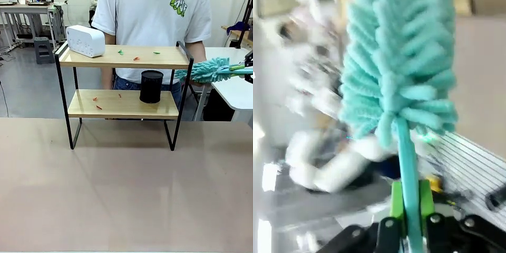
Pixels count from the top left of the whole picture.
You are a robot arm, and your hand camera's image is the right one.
Query: How far back from the lens is the point at (x=328, y=139)? In m, please. A rough figure will do. Just the number.
Result: 1.1
Query: How far away does the point at (x=263, y=177) sit from the point where this was shot? In m, please. A rough figure will do. Just the number.
Result: 4.1
Query: What distance is the point at (x=265, y=5) from the camera at? In m, please. A rough figure will do. Just the number.
Result: 4.8
Query: Give me the range from the camera to the point at (x=483, y=156). In m, please. A rough figure will do. Just the number.
Result: 0.8
Query: distance from the point at (x=328, y=139) to the point at (x=275, y=60)? In m, please. A rough figure will do. Just the number.
Result: 5.3
Query: So how far away from us is the point at (x=275, y=60) in this picture? In m, please. A rough figure will do. Just the number.
Result: 5.3
Query: In this picture, how far from the camera is the point at (x=418, y=215)? In m, please. A rough figure will do. Just the number.
Result: 0.1
